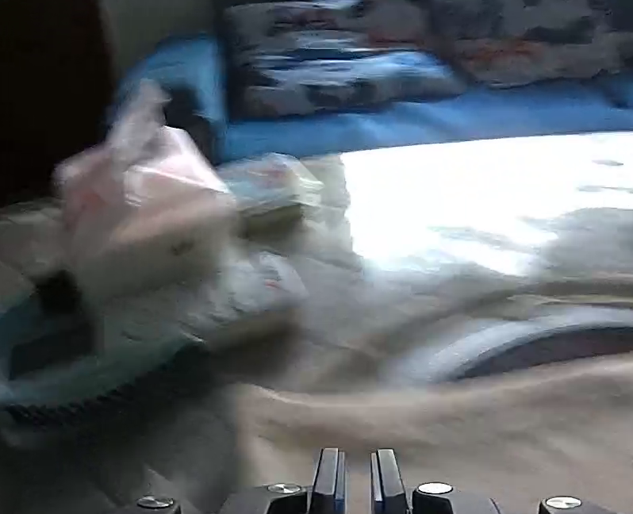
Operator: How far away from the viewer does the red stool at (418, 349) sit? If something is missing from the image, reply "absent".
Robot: absent
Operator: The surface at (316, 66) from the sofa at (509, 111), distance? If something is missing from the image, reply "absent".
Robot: ~54.0cm
